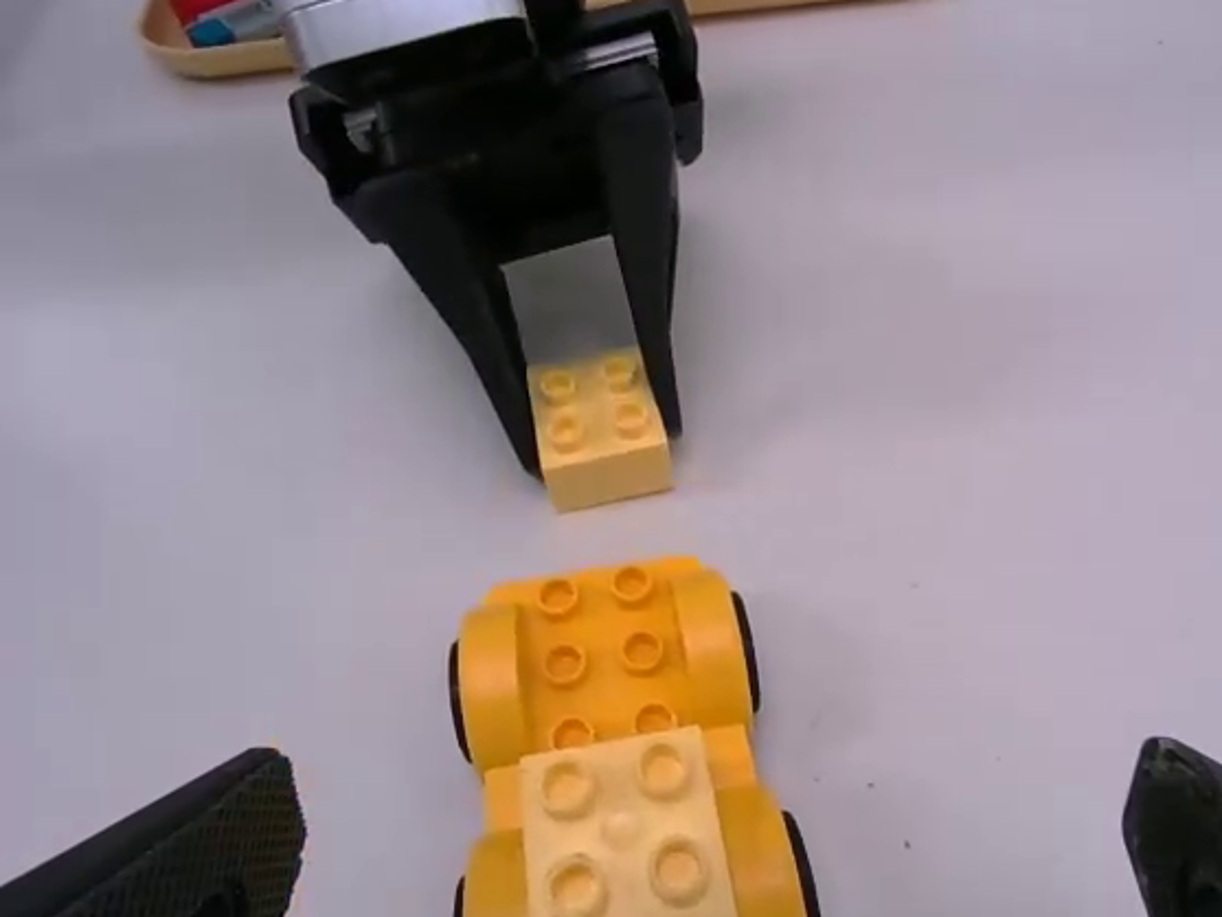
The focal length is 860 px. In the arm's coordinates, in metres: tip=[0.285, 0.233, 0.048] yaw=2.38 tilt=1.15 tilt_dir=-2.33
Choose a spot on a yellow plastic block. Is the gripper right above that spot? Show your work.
Yellow plastic block: pixel (602, 439)
Going straight down, the gripper lands at: (713, 905)
Error right in the image ~ -0.028 m
Error up in the image ~ 0.112 m
Image right, in the arm's axes = (cos(yaw), sin(yaw)) = (cos(2.38), sin(2.38)) = (-0.724, 0.690)
Image up, in the arm's axes = (-sin(yaw), cos(yaw)) = (-0.690, -0.724)
Move = error right * image right + error up * image up = -0.028 * (-0.724, 0.690) + 0.112 * (-0.690, -0.724) = (-0.057, -0.100) m
Goal = tip + move = (0.285, 0.233) + (-0.057, -0.100) = (0.228, 0.133) m
Distance to move = sqrt((-0.057)**2 + (-0.100)**2) = 0.115 m
Lined up (within 0.02 m)? 0.115 >= 0.02, so no
